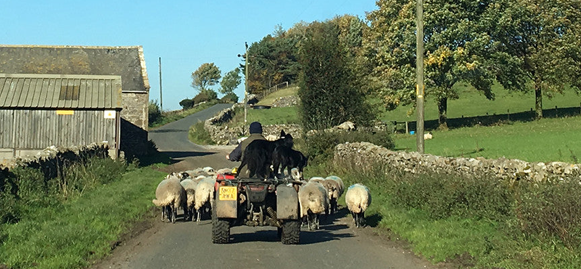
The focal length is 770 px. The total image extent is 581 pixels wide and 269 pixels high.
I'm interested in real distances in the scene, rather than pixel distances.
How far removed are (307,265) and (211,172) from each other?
810 centimetres

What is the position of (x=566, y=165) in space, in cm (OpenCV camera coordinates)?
(509, 58, 1463)

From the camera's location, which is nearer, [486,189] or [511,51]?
[486,189]

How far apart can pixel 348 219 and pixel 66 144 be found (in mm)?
21070

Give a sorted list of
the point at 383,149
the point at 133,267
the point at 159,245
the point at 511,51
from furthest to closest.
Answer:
the point at 511,51 → the point at 383,149 → the point at 159,245 → the point at 133,267

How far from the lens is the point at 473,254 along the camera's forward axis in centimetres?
1163

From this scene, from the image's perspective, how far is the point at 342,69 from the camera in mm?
40028

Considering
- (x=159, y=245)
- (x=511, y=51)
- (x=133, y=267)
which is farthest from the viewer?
(x=511, y=51)

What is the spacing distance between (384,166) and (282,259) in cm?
1164

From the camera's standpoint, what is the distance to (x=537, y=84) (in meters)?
58.4

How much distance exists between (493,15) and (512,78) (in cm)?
564

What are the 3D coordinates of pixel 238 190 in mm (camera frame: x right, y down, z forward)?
(-870, 934, 12869)

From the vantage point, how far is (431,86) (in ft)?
177

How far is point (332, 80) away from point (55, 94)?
14.0 m

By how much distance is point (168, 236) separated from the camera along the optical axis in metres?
13.9

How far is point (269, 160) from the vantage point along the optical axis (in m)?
13.2

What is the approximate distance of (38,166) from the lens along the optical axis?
1905 centimetres

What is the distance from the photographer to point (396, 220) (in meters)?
15.6

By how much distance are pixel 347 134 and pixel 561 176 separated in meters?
18.1

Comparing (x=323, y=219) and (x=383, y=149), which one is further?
(x=383, y=149)

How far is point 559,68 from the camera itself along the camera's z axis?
184 feet

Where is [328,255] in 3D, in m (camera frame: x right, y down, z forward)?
(0.59, 1.88, 12.09)

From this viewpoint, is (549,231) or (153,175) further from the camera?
(153,175)
